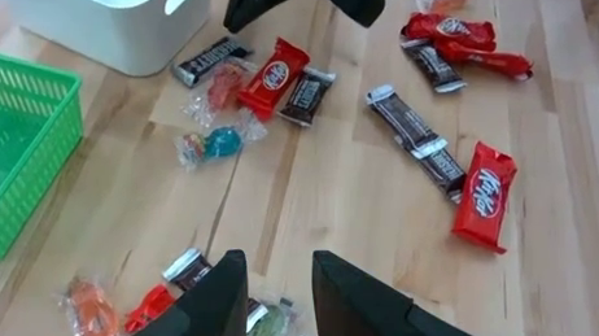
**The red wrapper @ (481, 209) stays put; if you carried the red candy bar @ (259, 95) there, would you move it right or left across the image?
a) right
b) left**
a

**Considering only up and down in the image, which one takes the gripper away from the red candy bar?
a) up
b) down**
b

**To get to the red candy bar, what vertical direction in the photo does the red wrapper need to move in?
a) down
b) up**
b

